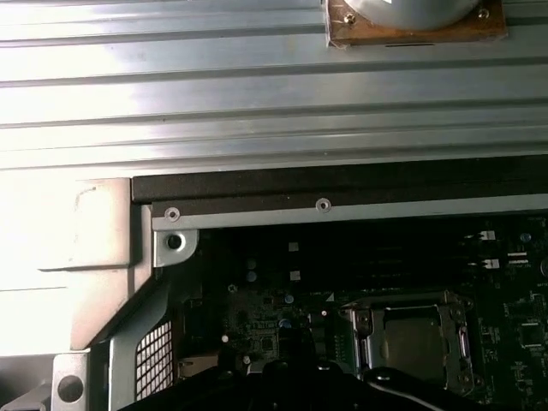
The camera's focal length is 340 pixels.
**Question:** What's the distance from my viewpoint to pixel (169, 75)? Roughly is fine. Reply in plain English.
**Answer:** Around 30 centimetres.

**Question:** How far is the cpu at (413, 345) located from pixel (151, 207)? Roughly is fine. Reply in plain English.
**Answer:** approx 21 centimetres

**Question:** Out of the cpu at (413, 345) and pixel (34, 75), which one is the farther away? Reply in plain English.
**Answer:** I'd go with pixel (34, 75).

